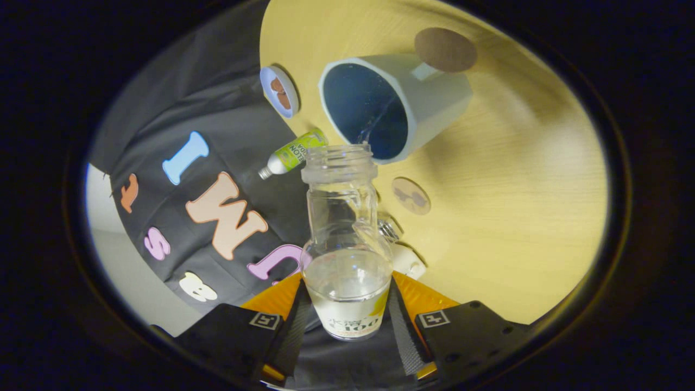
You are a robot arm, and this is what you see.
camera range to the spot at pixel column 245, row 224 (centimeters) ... 67.9
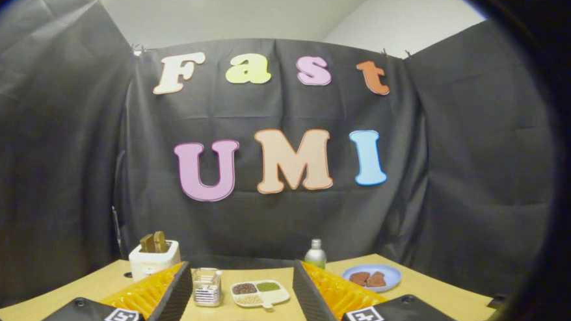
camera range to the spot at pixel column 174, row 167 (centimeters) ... 85.9
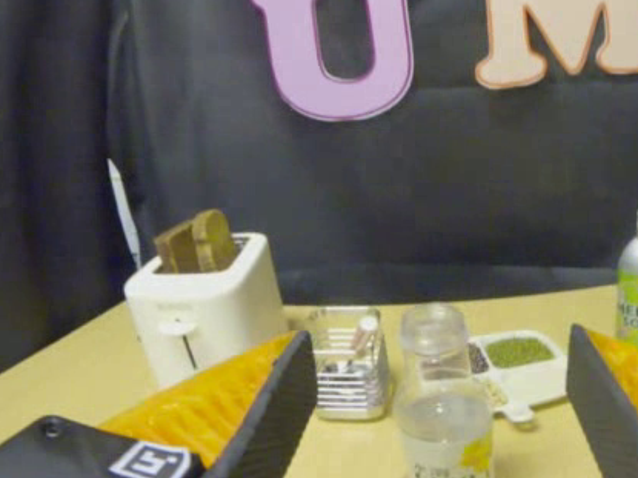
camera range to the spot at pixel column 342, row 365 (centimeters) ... 45.7
